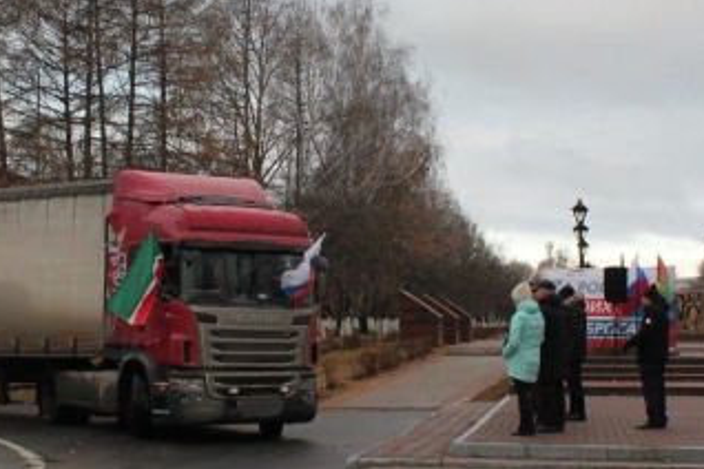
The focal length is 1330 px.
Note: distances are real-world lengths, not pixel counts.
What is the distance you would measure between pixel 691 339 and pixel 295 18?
1984cm

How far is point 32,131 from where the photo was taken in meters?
42.0

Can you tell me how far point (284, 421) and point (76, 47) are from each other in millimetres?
25255

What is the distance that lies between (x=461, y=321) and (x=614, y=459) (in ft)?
170

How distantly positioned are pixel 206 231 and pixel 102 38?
24814 mm

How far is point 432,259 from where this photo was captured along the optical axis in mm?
64791

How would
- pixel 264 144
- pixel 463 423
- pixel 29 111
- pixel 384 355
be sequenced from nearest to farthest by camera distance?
pixel 463 423 → pixel 384 355 → pixel 29 111 → pixel 264 144

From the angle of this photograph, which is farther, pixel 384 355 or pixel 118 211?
pixel 384 355

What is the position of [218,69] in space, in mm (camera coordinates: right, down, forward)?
(-4681, -5760, 46054)

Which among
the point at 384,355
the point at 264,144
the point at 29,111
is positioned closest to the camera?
the point at 384,355

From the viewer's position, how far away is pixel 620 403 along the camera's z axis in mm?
21438

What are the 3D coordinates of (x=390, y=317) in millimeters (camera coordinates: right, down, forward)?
(2271, 4866, 78888)

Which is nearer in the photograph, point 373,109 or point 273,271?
point 273,271

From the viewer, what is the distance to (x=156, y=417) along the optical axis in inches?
722

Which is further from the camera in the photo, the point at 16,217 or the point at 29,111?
the point at 29,111

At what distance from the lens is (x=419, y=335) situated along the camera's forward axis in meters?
51.1

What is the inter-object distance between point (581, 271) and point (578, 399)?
16.9 meters

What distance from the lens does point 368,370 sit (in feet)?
111

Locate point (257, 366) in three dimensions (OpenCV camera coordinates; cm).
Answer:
(-131, 182, 1855)

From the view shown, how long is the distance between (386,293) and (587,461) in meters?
45.4

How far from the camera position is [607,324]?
3409 cm

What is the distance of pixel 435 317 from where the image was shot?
54232 millimetres

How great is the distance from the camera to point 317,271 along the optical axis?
63.4 feet
